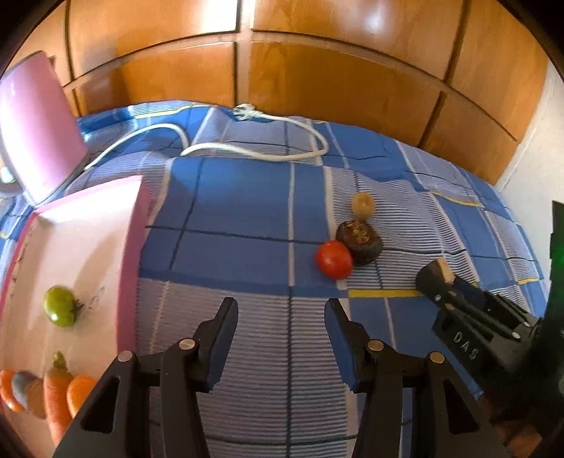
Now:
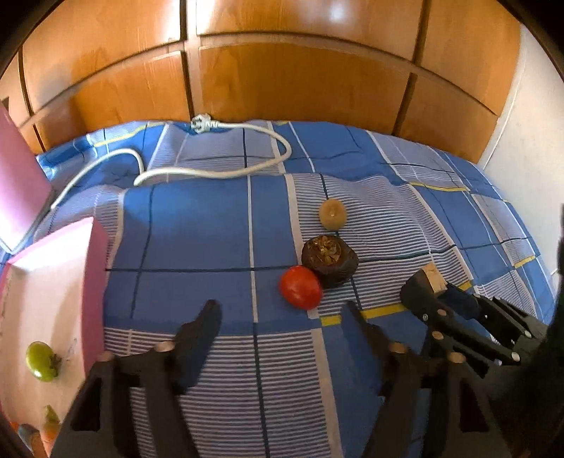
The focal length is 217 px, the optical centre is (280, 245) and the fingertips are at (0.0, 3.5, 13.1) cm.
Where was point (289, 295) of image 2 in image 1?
[324, 265]
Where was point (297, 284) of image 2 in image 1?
[332, 256]
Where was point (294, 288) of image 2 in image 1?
[328, 259]
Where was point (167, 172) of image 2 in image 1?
[215, 147]
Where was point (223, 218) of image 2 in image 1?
[265, 194]
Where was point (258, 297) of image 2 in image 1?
[295, 264]
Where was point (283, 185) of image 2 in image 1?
[321, 175]
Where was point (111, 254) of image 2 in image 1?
[152, 213]
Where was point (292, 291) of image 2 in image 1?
[326, 261]
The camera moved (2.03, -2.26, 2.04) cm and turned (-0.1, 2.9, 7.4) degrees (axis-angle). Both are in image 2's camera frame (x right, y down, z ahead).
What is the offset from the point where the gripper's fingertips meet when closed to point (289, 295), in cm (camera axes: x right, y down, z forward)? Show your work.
In image 1: (324, 265)
Lens distortion: small
Corrected for the turn = (324, 265) rotated by (0.1, -2.9, -7.4) degrees = (315, 259)
Shift in y = 259 - 295 = -36 px
Pixels from centre = 259 - 245 = 14 px
Depth = (focal length * move down - pixels from centre * move ahead) / shift = (217 * (-2.26) - 14 * 2.04) / (-36) = (-490.42 - 28.56) / (-36) = -518.98 / (-36) = 14.4 cm
Right of the camera = (x - centre x) * depth / focal length = (289 - 280) * 14.4 / 217 = 0.6 cm
Down from the camera = (y - centre y) * depth / focal length = (295 - 245) * 14.4 / 217 = 3.3 cm
Offset = (right, down, depth) - fingertips = (0.6, 3.3, 14.4) - (0.0, 3.5, 13.1) = (0.6, -0.2, 1.3) cm
Between the fingers? maybe
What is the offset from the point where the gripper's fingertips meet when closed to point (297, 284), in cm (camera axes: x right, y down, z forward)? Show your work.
In image 1: (332, 256)
Lens distortion: small
Corrected for the turn = (332, 256) rotated by (0.1, -2.9, -7.4) degrees = (321, 249)
Shift in y = 249 - 284 = -35 px
Pixels from centre = 249 - 245 = 4 px
Depth = (focal length * move down - pixels from centre * move ahead) / shift = (217 * (-2.26) - 4 * 2.04) / (-35) = (-490.42 - 8.16) / (-35) = -498.58 / (-35) = 14.2 cm
Right of the camera = (x - centre x) * depth / focal length = (297 - 280) * 14.2 / 217 = 1.1 cm
Down from the camera = (y - centre y) * depth / focal length = (284 - 245) * 14.2 / 217 = 2.6 cm
Offset = (right, down, depth) - fingertips = (1.1, 2.6, 14.2) - (0.0, 3.5, 13.1) = (1.1, -0.9, 1.1) cm
Between the fingers? maybe
